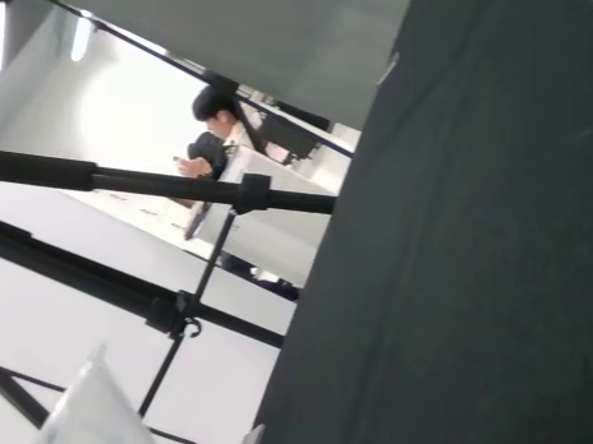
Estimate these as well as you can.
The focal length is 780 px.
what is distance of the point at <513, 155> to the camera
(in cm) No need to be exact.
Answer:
Approx. 36 cm
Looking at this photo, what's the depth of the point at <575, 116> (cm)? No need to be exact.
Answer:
Approx. 32 cm
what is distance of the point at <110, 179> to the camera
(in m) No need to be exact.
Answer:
Approx. 0.78 m
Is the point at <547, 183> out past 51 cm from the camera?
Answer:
Nope
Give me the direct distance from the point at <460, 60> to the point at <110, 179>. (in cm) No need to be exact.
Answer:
Approx. 39 cm
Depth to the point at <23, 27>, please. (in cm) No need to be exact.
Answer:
Approx. 647 cm
